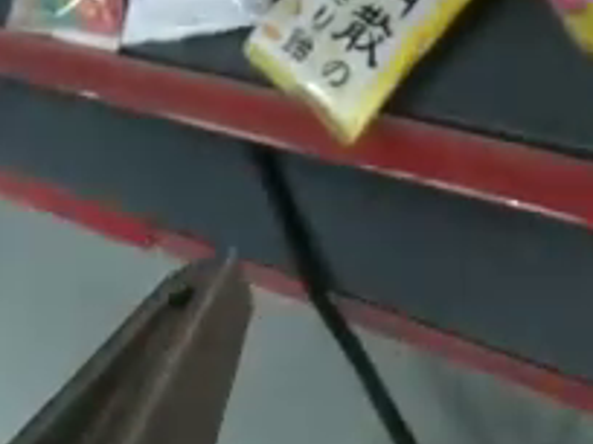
The direct distance between the surface at (472, 56) and the surface at (65, 245) works out to 97.5 centimeters.
By my estimate, the surface at (222, 149) is 123.7 centimeters from the camera.
Seen from the camera, the surface at (318, 370) lies at a depth of 113.5 centimeters.
